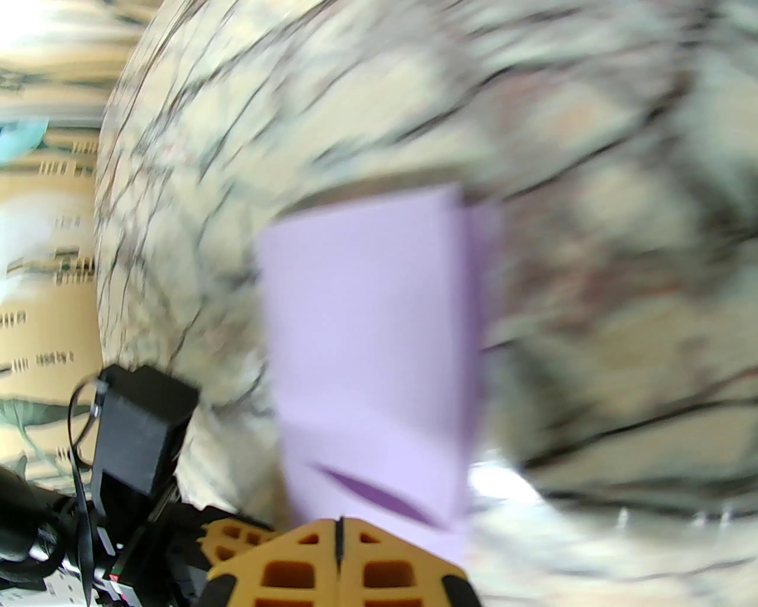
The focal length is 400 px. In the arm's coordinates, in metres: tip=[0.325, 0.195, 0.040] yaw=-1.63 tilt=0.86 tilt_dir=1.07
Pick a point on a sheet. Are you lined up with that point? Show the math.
Sheet: at (367, 332)
Where the gripper would land if it went straight down: (441, 450)
Error right in the image ≈ -0.033 m
Error up in the image ≈ 0.033 m
Image right, in the arm's axes = (cos(yaw), sin(yaw)) = (cos(-1.63), sin(-1.63)) = (-0.059, -0.998)
Image up, in the arm's axes = (-sin(yaw), cos(yaw)) = (0.998, -0.059)
Move = error right · image right + error up · image up = -0.033 · (-0.059, -0.998) + 0.033 · (0.998, -0.059) = (0.035, 0.031) m
Goal = tip + move = (0.325, 0.195) + (0.035, 0.031) = (0.360, 0.226) m
Distance to move = √(0.035² + 0.031²) = 0.047 m
Lined up (within 0.02 m)? 0.047 ≥ 0.02, so no
